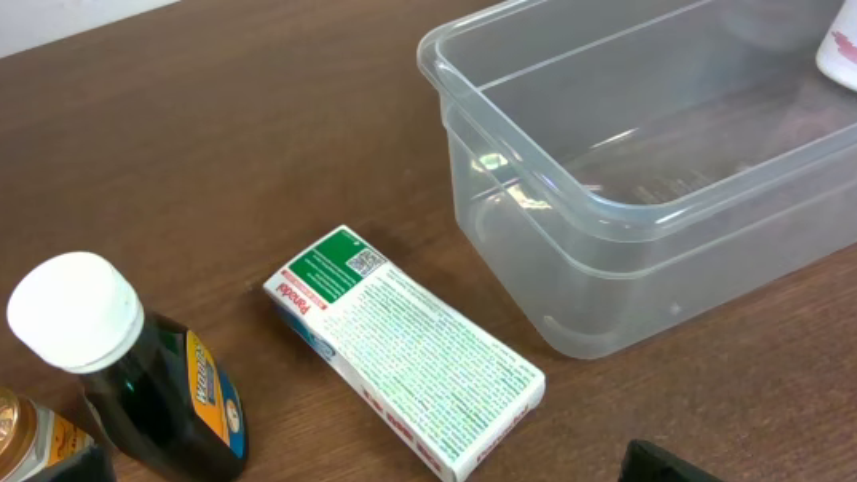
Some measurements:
**Question:** Which has more distance from the camera: the bottle near [163, 398] or the box near [446, 383]?
**Answer:** box

**Question:** check: width of the bottle near [163, 398] < 3 centimeters? (yes/no)
**Answer:** no

**Question:** Give me the range from the camera to the container near [666, 154]. (Unit: centimetres) Round it. Just the number.
**Answer:** 29

